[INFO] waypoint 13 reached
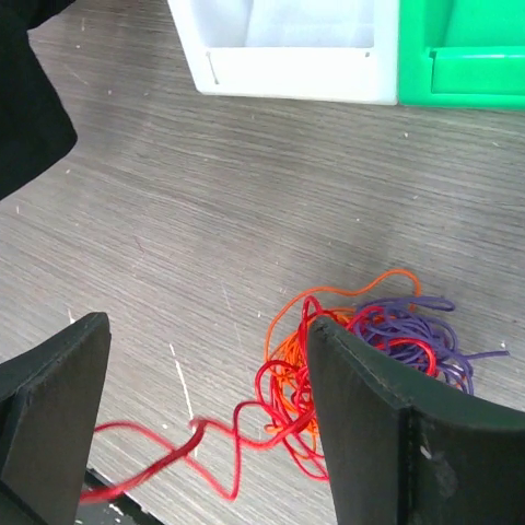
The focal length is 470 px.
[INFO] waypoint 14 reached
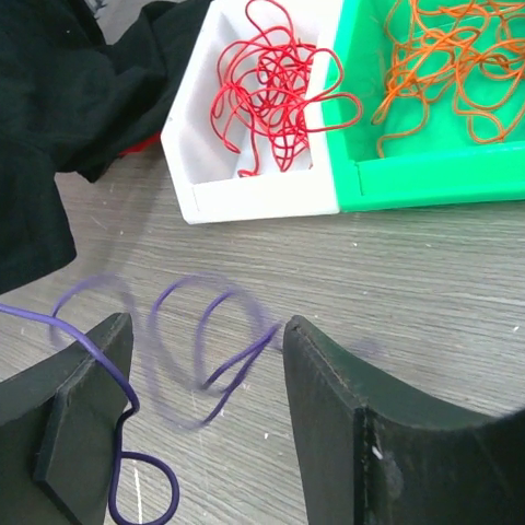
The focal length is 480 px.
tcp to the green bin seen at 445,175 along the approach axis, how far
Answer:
Looks like 4.5 inches.
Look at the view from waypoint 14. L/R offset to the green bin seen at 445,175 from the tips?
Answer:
4.9 inches right.
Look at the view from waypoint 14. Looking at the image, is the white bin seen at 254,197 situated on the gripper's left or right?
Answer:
It's right for the white bin seen at 254,197.
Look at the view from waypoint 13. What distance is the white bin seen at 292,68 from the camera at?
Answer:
Roughly 9.9 inches from the viewpoint.
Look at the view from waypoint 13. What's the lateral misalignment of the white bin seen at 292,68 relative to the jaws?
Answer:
Estimate: 1.8 inches right.
